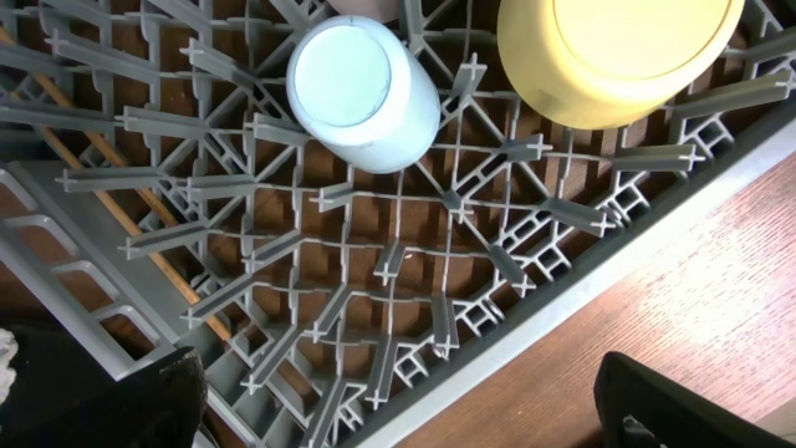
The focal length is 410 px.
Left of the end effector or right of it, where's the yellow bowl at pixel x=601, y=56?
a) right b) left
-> a) right
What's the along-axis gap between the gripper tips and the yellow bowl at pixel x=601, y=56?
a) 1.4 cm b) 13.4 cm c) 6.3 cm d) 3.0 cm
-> b) 13.4 cm
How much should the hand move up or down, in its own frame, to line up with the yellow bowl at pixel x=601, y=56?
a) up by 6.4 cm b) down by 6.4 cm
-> a) up by 6.4 cm
